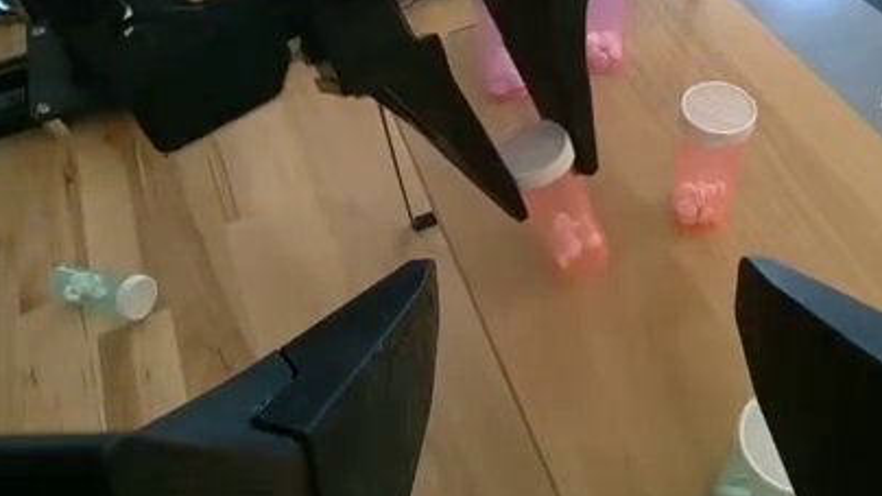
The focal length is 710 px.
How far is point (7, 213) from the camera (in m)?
0.495
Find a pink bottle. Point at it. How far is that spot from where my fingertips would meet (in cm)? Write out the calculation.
Where the fingertips would meet: at (598, 285), depth ≈ 10.9 cm
Pink bottle: at (719, 105), depth ≈ 25.0 cm
Ahead = object depth − fingertip depth = 25.0 − 10.9 = 14.1 cm
Right of the fingertips ≈ 5.6 cm
Down from the fingertips ≈ -3.9 cm
Distance = √(ahead² + right² + down²) = √(14.1² + 5.6² + (-3.9)²) = 15.7 cm
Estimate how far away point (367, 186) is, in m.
0.502
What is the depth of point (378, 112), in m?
0.549
